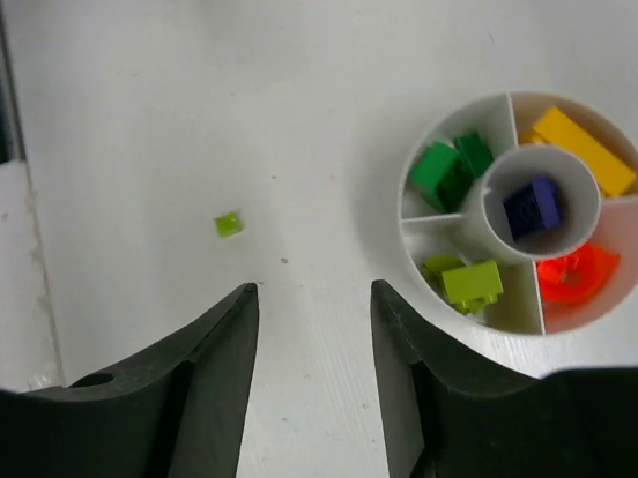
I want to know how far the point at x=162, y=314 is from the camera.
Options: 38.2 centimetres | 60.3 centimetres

38.2 centimetres

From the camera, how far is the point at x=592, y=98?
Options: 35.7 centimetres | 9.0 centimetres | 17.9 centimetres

35.7 centimetres

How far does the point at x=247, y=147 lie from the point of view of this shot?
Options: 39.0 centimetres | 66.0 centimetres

39.0 centimetres

